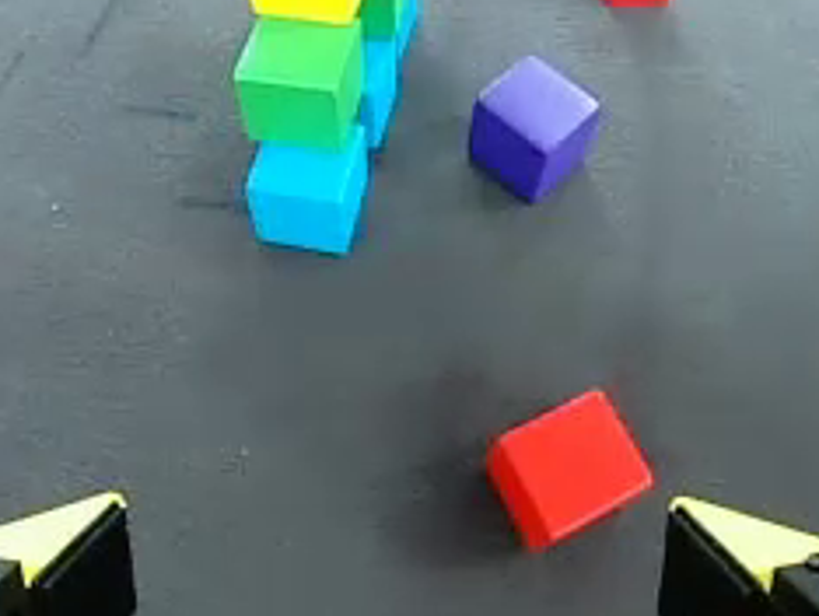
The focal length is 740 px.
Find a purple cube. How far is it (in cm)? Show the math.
Pixel: (537, 120)
Endpoints: (493, 177), (568, 81)
Span in the image = √((568 - 493)² + (177 - 81)²) = 122 px
Real span ≈ 4.1 cm
Depth = focal length × real span / span in the image = 740 × 4.1 / 122 = 24.9 cm
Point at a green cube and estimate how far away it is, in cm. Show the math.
Pixel: (295, 68)
Endpoints: (296, 144), (301, 21)
Span in the image = √((301 - 296)² + (144 - 21)²) = 123 px
Real span ≈ 3.6 cm
Depth = focal length × real span / span in the image = 740 × 3.6 / 123 = 21.7 cm
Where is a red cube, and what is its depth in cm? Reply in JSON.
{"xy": [565, 467], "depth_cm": 17.3}
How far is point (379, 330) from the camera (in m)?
0.224
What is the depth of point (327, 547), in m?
0.191
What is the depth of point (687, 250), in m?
0.238
